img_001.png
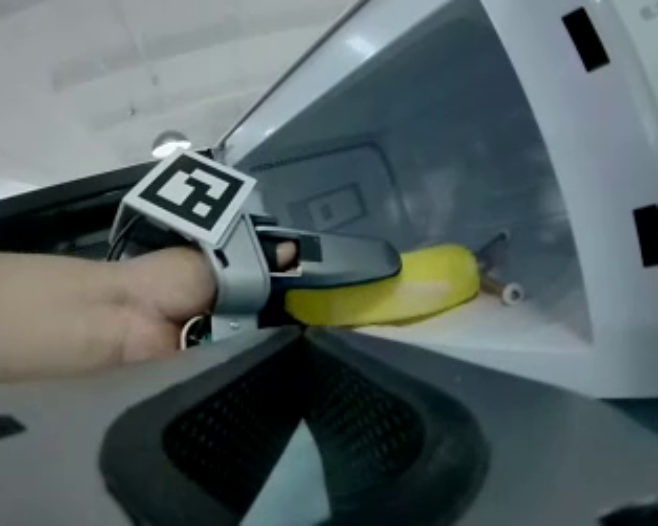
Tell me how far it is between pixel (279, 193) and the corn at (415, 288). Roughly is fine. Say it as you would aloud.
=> Nineteen centimetres
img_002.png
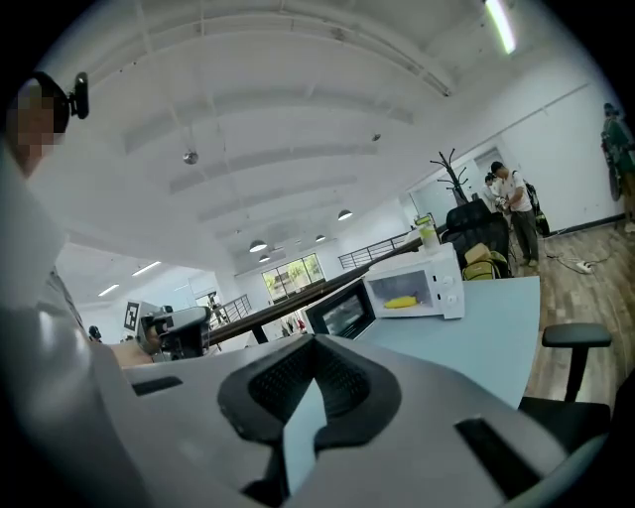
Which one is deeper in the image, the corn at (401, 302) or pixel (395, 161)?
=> Pixel (395, 161)
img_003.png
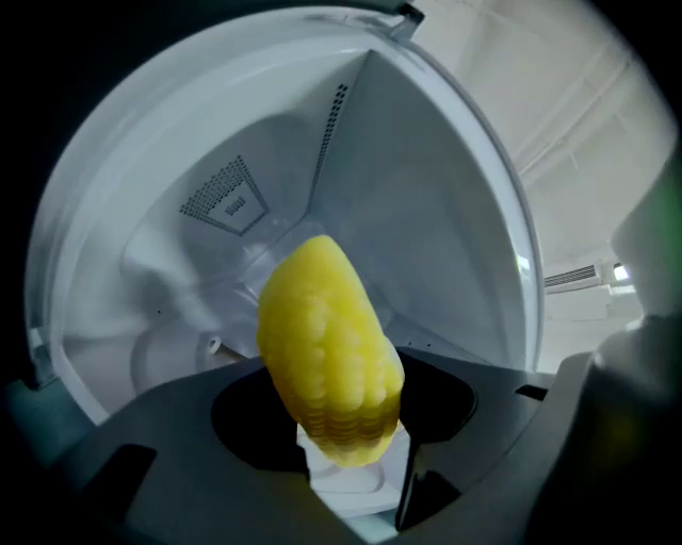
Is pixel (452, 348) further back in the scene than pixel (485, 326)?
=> Yes
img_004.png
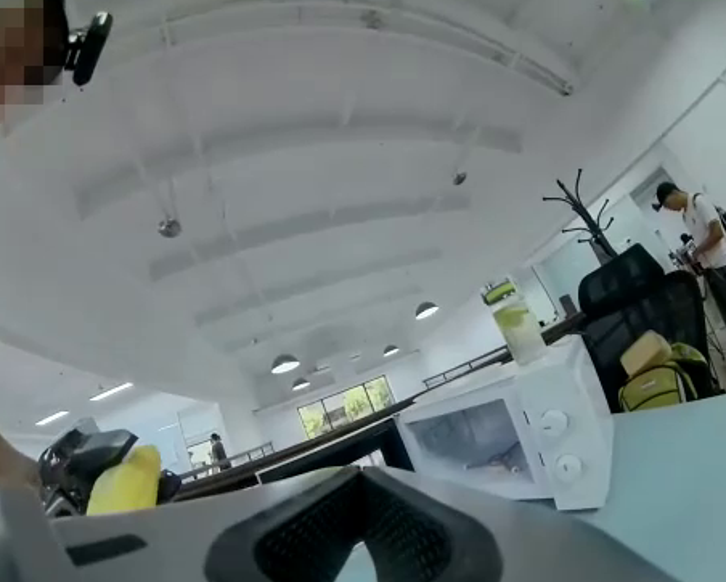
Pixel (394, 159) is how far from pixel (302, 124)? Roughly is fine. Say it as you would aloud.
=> One hundred thirty-five centimetres
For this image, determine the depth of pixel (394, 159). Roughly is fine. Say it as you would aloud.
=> Three hundred twenty centimetres
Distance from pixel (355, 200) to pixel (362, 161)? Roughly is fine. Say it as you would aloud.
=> Sixty-four centimetres
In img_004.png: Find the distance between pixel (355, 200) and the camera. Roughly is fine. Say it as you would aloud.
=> Three hundred sixty centimetres
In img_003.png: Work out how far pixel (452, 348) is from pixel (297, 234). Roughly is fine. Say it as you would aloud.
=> Thirty centimetres
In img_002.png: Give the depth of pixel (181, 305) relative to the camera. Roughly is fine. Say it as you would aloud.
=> Three hundred eighty centimetres
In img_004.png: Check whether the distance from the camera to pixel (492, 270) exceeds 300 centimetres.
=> Yes
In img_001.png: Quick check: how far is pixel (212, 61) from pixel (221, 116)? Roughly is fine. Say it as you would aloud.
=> One hundred twenty-nine centimetres
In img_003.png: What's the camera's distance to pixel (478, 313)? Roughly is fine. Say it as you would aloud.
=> Fourteen centimetres
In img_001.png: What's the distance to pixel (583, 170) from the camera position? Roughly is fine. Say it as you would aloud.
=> Ten centimetres
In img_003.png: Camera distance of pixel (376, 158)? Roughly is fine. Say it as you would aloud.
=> Eleven centimetres
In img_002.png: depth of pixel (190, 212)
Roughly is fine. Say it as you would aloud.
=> Three hundred fourteen centimetres
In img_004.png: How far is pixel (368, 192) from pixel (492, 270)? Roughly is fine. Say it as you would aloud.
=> Three hundred seven centimetres
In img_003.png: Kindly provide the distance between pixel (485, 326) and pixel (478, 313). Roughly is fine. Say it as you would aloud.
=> Two centimetres
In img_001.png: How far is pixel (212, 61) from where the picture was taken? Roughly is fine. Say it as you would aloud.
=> Three hundred seventy-four centimetres
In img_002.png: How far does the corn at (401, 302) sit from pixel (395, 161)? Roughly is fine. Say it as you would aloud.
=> Four hundred eighty centimetres
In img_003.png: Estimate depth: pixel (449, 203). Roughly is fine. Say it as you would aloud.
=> Ten centimetres
